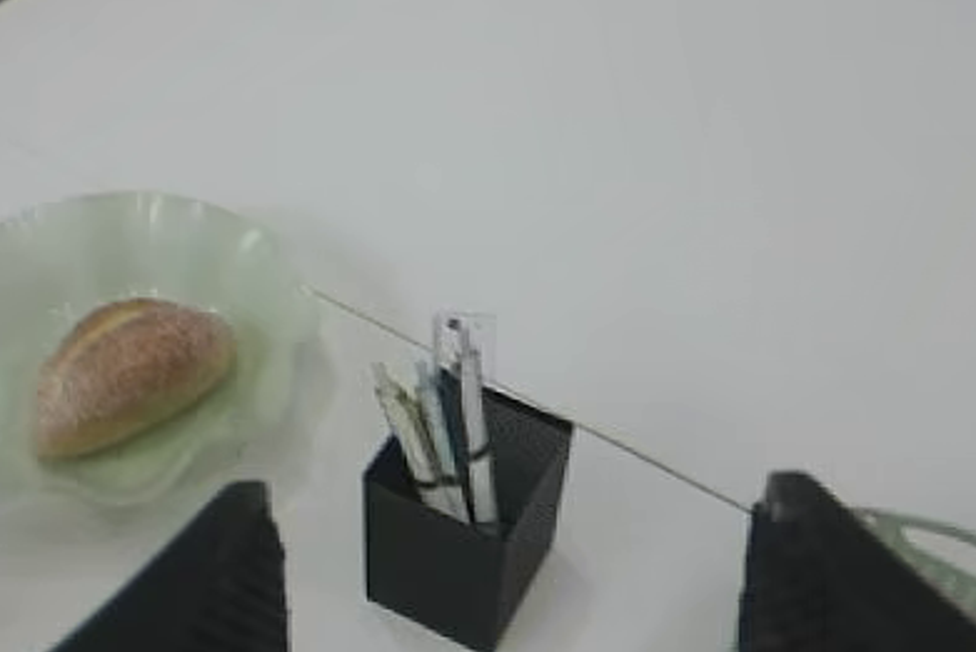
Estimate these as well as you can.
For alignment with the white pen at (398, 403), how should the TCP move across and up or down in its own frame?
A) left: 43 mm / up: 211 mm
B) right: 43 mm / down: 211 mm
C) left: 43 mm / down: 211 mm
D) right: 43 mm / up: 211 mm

C

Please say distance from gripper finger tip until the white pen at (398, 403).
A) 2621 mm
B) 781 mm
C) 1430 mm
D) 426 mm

D

